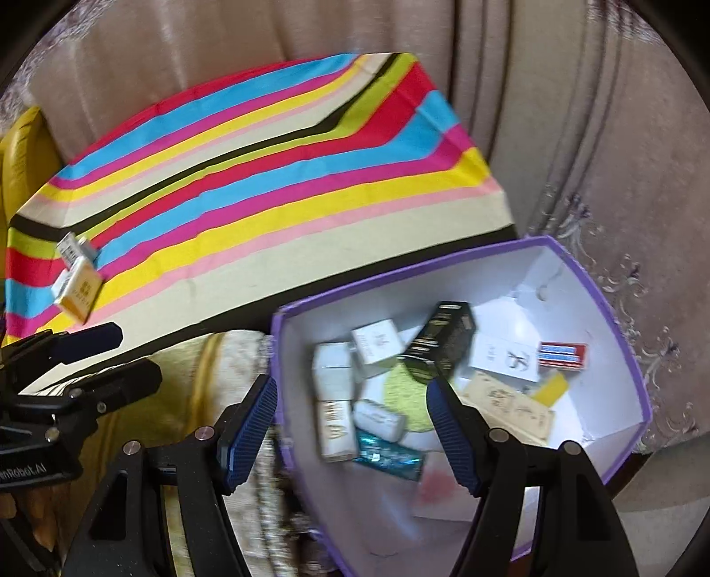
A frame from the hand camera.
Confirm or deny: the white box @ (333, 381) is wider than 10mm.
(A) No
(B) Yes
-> (B)
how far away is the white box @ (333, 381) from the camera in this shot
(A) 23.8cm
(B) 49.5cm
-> (A)
